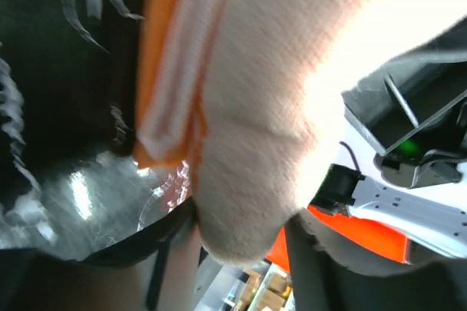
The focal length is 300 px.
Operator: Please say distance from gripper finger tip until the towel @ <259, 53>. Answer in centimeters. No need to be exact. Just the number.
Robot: 8
